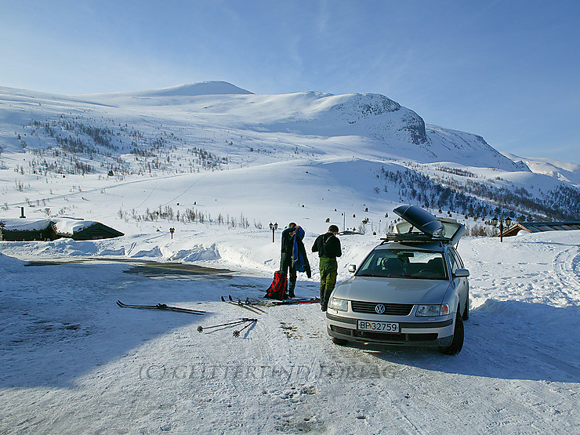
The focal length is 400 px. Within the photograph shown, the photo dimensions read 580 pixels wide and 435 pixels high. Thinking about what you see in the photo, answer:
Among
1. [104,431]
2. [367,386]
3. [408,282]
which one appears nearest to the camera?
[104,431]

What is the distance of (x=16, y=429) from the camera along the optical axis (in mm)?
3495

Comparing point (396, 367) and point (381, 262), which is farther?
point (381, 262)

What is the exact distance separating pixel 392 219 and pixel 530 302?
136ft

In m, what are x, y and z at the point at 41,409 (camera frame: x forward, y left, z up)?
(3.83, 2.31, -1.79)

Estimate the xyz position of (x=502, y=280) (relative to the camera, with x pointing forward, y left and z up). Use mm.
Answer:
(11384, -6135, -1815)

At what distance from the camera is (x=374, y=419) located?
378cm

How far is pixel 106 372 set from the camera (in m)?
4.77

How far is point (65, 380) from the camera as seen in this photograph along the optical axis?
4.53 meters

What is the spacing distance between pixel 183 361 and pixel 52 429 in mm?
1816

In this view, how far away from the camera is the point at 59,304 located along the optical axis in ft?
27.2

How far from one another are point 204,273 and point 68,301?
671 cm

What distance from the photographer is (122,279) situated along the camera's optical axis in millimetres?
12473

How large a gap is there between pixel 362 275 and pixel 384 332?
1638mm

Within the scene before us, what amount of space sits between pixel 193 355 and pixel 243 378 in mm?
1050

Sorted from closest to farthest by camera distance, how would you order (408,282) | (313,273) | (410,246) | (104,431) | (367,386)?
(104,431), (367,386), (408,282), (410,246), (313,273)

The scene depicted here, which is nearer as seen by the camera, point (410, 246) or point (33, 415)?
point (33, 415)

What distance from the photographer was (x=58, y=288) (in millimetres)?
9912

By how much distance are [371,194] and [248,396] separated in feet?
218

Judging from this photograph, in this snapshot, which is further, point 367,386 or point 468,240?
point 468,240

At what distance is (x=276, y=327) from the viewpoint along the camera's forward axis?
23.3 feet

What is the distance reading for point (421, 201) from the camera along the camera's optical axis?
3029 inches

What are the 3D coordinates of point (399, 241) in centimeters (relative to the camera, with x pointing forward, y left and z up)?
(759, -209, -45)
